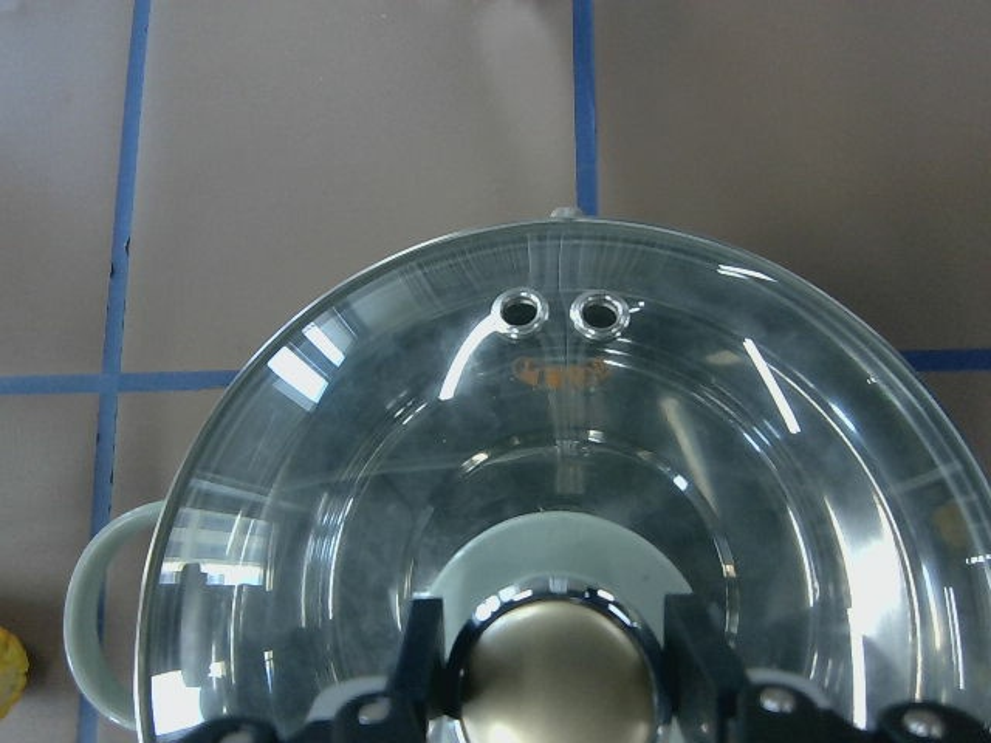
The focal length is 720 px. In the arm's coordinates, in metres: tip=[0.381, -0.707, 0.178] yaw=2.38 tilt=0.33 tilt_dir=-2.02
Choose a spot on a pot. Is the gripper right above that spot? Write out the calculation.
Pot: pixel (624, 410)
Spot straight below the gripper: (553, 635)
Gap right in the image ≈ 0.023 m
Gap up in the image ≈ 0.060 m
Image right, in the arm's axes = (cos(yaw), sin(yaw)) = (cos(2.38), sin(2.38)) = (-0.724, 0.690)
Image up, in the arm's axes = (-sin(yaw), cos(yaw)) = (-0.690, -0.724)
Move = gap right * image right + gap up * image up = 0.023 * (-0.724, 0.690) + 0.060 * (-0.690, -0.724) = (-0.058, -0.028) m
New position = tip + move = (0.381, -0.707) + (-0.058, -0.028) = (0.323, -0.735) m
Distance to move = sqrt((-0.058)^2 + (-0.028)^2) = 0.064 m
Lined up (within 0.02 m)? 0.064 >= 0.02, so no
